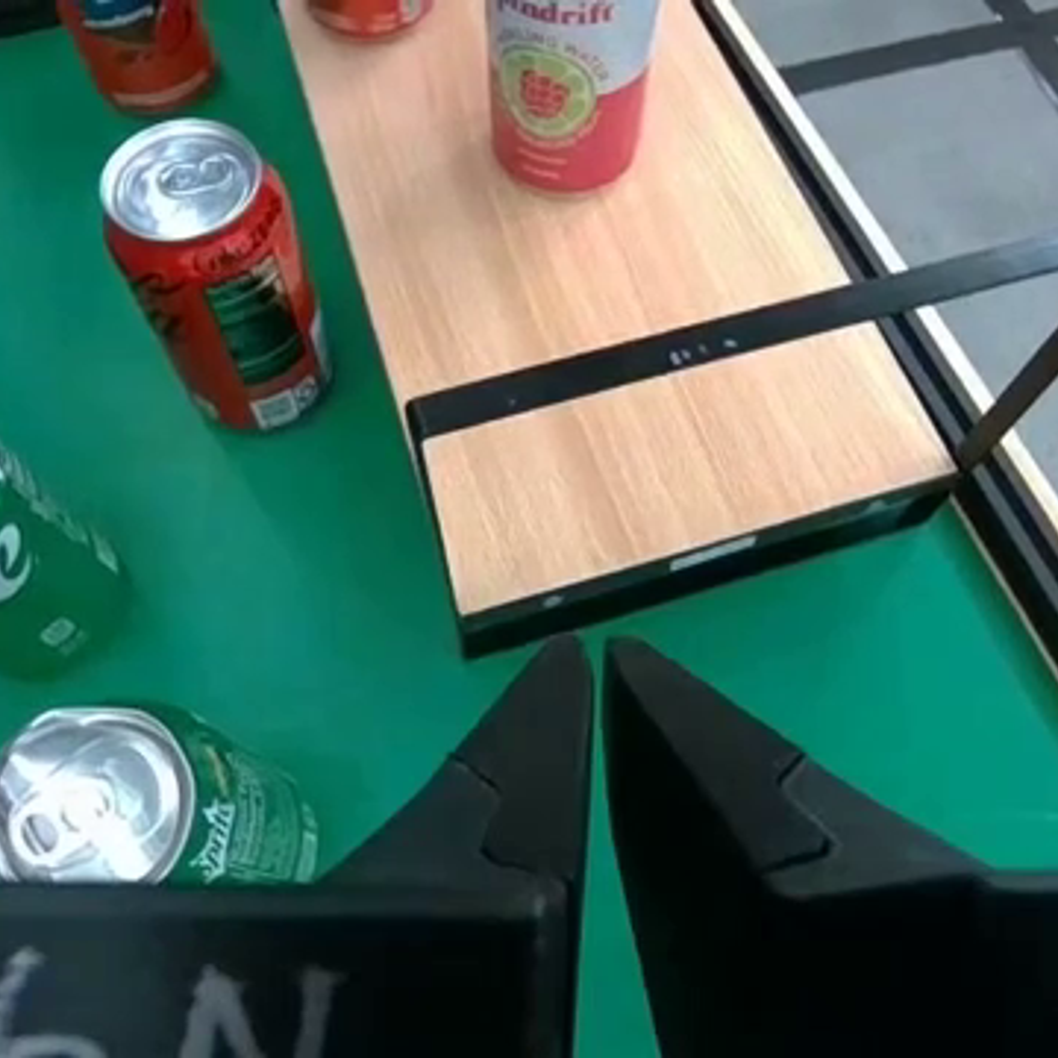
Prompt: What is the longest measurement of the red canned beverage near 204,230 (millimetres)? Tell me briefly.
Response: Somewhere around 122 millimeters.

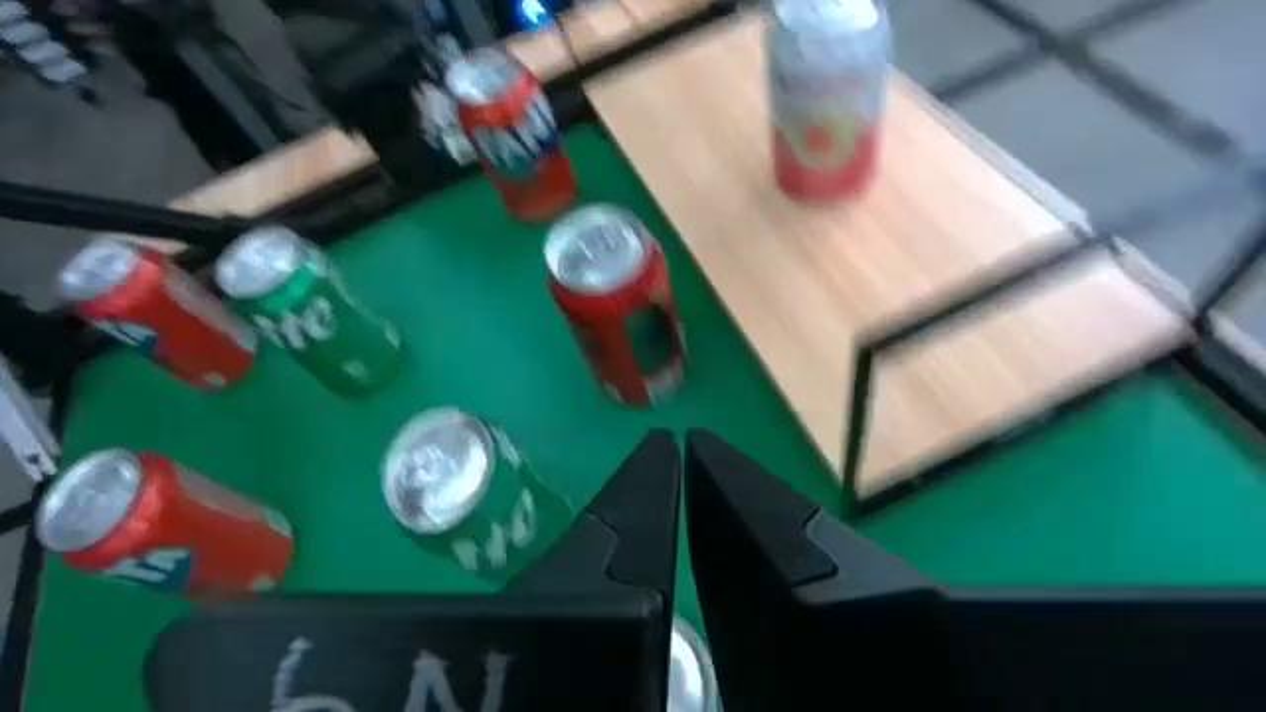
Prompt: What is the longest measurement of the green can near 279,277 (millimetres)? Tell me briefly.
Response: Somewhere around 134 millimeters.

